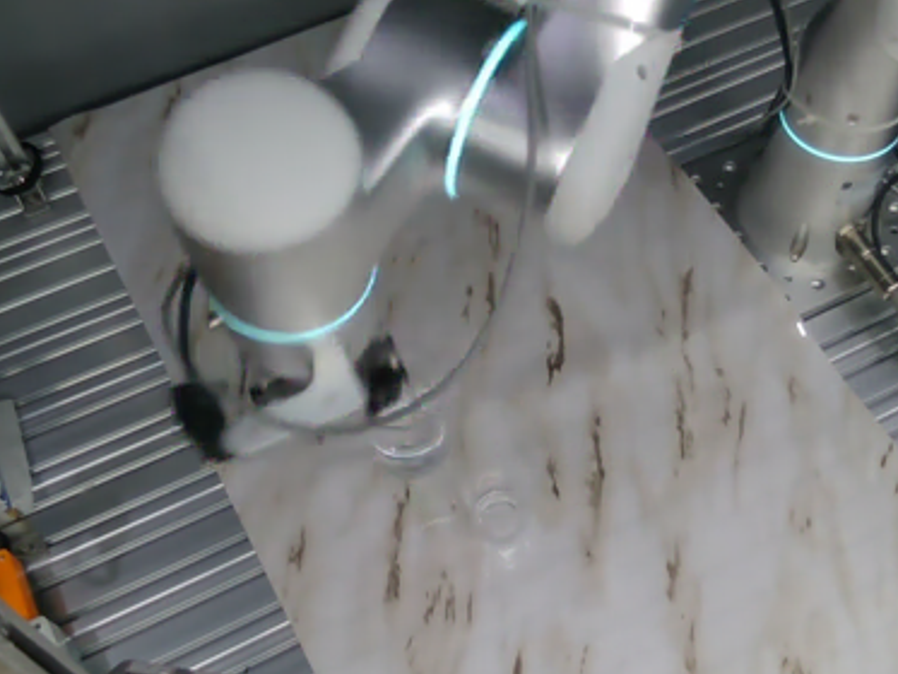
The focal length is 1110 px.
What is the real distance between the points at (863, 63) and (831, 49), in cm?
3.1
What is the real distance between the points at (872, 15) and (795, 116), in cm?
15.6
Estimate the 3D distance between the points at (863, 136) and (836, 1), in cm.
14.2
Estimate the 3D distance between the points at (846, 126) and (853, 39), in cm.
9.8
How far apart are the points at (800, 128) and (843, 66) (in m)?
0.10
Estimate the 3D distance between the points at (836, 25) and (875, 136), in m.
0.13
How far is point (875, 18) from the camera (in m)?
0.93
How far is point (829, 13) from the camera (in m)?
0.97
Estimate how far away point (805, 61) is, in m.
1.02
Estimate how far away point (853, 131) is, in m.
1.05
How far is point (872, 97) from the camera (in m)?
1.01
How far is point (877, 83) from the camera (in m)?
0.99
